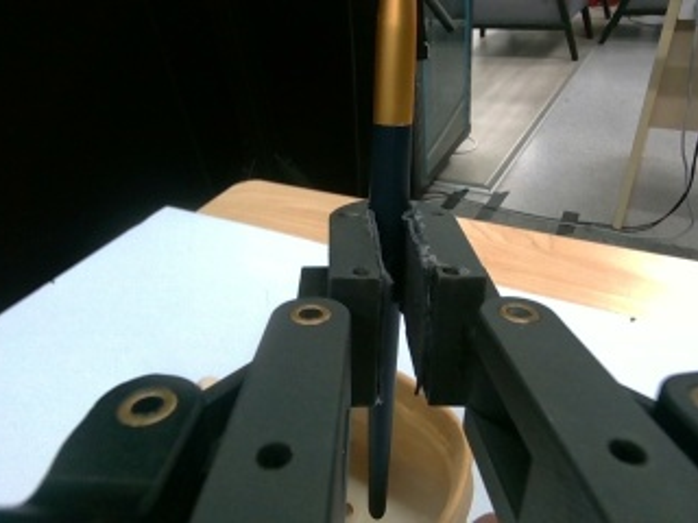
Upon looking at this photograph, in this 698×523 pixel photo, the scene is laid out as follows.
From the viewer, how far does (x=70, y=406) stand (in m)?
0.280

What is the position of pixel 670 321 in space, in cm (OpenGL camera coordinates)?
(20.3, -3.8, -29.2)

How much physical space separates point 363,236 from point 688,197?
71.04 inches

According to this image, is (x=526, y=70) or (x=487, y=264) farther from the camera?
(x=526, y=70)

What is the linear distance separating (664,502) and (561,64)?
3.164m

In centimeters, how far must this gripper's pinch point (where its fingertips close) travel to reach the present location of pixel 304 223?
33.8

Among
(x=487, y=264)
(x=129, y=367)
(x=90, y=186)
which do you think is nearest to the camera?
(x=129, y=367)

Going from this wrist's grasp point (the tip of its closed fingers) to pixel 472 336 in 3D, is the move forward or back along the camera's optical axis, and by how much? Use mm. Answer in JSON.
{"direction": "back", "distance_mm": 33}

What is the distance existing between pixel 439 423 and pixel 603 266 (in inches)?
9.59

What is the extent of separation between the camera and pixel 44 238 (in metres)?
0.979

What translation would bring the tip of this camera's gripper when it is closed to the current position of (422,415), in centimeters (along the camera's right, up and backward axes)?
(1.4, -4.8, -5.4)

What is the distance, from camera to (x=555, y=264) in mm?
350

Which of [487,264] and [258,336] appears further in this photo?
[487,264]

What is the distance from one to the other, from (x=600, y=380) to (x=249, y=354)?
0.252 metres

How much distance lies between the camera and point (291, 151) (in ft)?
4.723

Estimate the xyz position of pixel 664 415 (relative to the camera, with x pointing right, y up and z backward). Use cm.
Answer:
(4.0, -1.9, -5.8)

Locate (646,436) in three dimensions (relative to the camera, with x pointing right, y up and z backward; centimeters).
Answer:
(3.3, -1.9, -5.1)

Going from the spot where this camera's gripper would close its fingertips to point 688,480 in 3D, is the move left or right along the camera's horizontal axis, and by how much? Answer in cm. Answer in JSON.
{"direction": "right", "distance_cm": 2.1}

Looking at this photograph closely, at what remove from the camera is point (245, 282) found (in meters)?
0.350

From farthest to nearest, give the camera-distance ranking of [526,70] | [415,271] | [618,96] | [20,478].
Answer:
[526,70]
[618,96]
[20,478]
[415,271]

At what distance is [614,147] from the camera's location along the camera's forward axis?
1.845 metres

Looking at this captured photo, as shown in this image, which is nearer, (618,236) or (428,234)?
(428,234)

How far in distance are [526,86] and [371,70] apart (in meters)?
1.586

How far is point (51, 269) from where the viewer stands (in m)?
1.006

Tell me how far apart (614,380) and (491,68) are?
3.116 m

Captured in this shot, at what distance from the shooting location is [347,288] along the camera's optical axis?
0.264ft

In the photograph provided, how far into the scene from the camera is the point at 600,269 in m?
0.339
